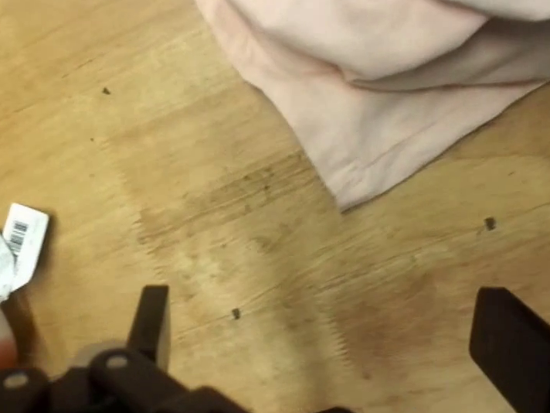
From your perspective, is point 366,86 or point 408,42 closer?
point 408,42

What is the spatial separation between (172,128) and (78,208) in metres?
0.074

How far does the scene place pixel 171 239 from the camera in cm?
31.7

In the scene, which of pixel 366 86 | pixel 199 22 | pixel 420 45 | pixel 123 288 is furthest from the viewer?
pixel 123 288

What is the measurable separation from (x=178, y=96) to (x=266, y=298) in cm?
12.1

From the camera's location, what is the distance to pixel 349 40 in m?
0.247

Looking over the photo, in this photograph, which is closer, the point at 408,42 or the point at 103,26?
the point at 408,42

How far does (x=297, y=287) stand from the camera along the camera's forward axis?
12.28 inches

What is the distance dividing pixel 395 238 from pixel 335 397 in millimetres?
96

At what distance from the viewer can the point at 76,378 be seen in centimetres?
11.1

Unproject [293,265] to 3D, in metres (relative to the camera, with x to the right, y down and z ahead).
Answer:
(0.009, 0.032, 0.311)

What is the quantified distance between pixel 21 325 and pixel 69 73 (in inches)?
6.17

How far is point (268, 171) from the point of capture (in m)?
0.305

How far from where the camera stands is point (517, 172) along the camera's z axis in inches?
11.45

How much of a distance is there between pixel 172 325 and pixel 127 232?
0.199ft

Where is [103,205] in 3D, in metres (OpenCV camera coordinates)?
(-0.099, -0.001, 0.319)

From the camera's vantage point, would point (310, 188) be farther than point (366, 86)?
Yes

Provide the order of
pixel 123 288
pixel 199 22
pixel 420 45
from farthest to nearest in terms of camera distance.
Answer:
pixel 123 288, pixel 199 22, pixel 420 45

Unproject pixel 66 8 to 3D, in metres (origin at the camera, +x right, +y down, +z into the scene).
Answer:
(-0.115, -0.109, 0.306)

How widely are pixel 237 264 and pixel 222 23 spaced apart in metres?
0.127

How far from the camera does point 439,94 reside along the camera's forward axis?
0.912 feet

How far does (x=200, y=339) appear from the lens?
12.71 inches

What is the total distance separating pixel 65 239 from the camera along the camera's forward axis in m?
0.325
